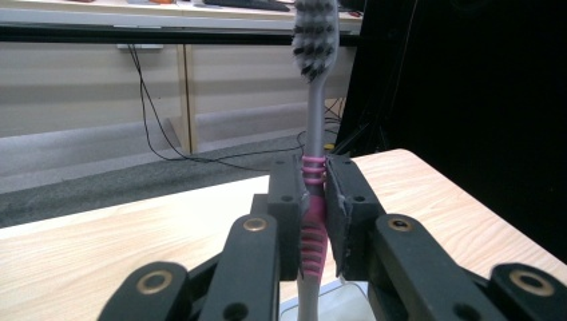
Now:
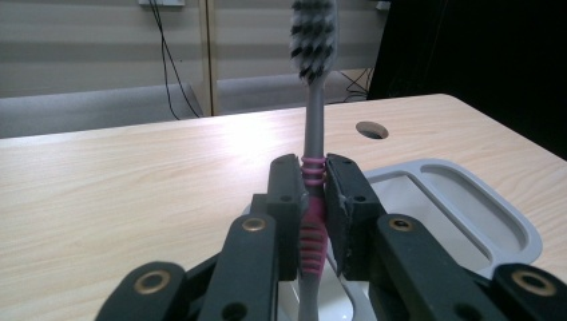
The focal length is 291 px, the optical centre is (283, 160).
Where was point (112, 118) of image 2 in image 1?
[89, 153]
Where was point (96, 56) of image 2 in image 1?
[73, 97]
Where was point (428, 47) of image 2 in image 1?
[392, 86]
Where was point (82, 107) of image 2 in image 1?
[56, 144]
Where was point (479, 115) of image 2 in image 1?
[431, 171]
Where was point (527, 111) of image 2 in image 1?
[478, 149]
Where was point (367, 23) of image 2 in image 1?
[337, 58]
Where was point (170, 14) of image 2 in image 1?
[148, 55]
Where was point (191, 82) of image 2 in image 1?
[170, 117]
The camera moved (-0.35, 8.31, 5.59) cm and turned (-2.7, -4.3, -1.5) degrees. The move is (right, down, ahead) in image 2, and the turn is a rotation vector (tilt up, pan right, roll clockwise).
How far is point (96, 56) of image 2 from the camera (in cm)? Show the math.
Same point in image 1: (73, 97)
Lens distortion: small
Corrected for the turn = (73, 97) rotated by (2.7, 4.3, 1.5) degrees = (104, 81)
Shift in y = 81 - 56 = 25 px
Pixels from centre = 81 - 160 = -79 px
Depth = (focal length · move down - pixels from centre · move ahead) / shift = (291 · 8.31 - (-79) · 5.59) / 25 = (2418.21 - (-441.61)) / 25 = 2859.82 / 25 = 114.4 cm
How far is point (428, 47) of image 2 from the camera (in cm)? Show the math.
Same point in image 1: (392, 86)
Lens distortion: small
Corrected for the turn = (392, 86) rotated by (2.7, 4.3, 1.5) degrees = (422, 72)
Shift in y = 72 - 47 = 25 px
Pixels from centre = 72 - 160 = -88 px
Depth = (focal length · move down - pixels from centre · move ahead) / shift = (291 · 8.31 - (-88) · 5.59) / 25 = (2418.21 - (-491.92)) / 25 = 2910.13 / 25 = 116.4 cm
